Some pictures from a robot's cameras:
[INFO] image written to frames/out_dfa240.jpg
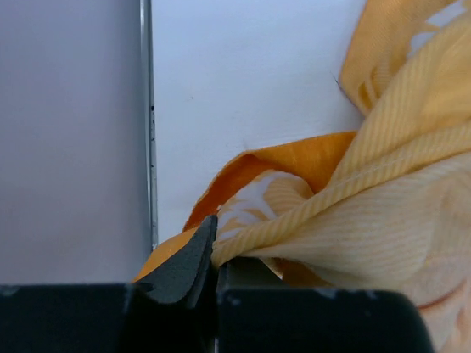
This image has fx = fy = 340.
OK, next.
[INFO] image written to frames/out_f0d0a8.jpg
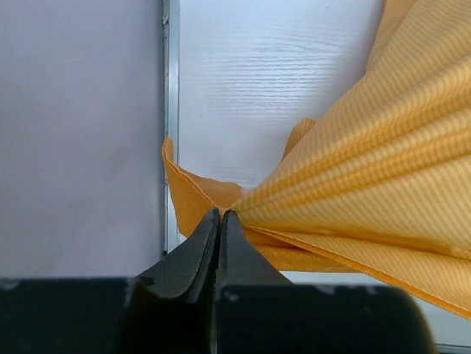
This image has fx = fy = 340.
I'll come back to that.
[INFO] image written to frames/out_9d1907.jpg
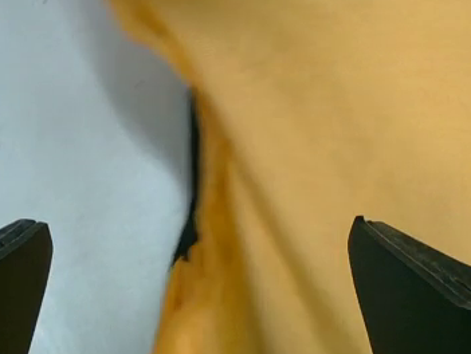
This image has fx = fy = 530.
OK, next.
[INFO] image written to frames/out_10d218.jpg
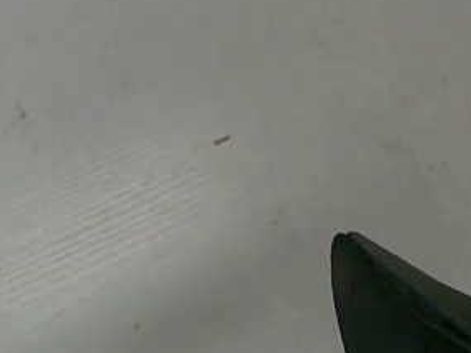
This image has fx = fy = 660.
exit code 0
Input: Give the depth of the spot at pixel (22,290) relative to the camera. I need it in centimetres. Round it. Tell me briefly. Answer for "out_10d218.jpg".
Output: 38 cm from the camera.
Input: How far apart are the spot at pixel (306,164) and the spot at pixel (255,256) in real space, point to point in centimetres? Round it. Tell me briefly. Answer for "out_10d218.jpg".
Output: Roughly 6 cm.
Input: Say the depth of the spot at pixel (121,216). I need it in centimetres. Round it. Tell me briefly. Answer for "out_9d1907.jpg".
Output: It's about 42 cm away.
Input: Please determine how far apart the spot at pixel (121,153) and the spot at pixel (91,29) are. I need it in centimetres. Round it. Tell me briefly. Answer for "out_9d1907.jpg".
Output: Around 12 cm.
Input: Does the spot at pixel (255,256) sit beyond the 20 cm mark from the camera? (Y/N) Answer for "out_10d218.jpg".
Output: Y.
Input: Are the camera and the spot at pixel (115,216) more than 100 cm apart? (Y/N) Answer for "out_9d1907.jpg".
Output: N.
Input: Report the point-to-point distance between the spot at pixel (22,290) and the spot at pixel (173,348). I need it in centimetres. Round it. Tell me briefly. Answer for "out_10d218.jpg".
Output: Just about 9 cm.
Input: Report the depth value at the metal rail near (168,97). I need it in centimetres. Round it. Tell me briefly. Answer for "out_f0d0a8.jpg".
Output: Roughly 35 cm.
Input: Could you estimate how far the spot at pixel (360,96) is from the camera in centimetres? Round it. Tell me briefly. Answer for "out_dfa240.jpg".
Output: Estimated at 29 cm.
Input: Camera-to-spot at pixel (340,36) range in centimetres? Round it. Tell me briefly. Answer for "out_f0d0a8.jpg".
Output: 31 cm or so.
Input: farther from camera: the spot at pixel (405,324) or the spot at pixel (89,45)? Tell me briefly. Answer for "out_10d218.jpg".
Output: The spot at pixel (89,45) is more distant.
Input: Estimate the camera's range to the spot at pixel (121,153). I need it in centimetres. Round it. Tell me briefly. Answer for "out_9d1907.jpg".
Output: Somewhere near 43 cm.
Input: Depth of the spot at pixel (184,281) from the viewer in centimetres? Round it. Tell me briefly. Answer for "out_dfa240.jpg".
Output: Estimated at 8 cm.
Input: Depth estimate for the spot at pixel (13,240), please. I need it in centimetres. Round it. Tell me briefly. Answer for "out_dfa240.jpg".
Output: 24 cm.
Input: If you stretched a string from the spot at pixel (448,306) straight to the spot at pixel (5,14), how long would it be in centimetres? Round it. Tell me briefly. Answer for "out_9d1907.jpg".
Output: ~45 cm
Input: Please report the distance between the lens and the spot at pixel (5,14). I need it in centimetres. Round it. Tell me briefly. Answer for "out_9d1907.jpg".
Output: 44 cm or so.
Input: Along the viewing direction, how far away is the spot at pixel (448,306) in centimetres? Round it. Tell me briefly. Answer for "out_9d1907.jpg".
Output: Roughly 10 cm.
